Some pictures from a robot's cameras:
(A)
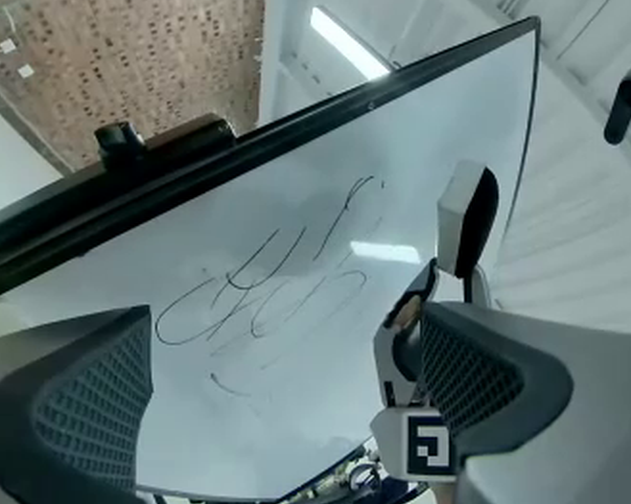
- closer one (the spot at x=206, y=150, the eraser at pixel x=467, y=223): the spot at x=206, y=150
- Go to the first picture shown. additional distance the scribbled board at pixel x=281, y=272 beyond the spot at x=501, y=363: 0.189 m
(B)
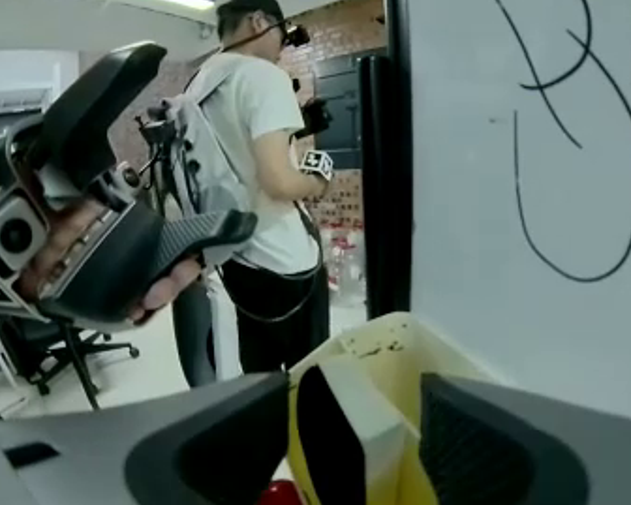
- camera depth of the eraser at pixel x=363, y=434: 0.098 m
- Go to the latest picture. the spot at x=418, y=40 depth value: 0.123 m
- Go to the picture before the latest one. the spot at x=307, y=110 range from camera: 0.181 m
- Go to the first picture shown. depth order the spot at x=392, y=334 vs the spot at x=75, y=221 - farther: the spot at x=392, y=334
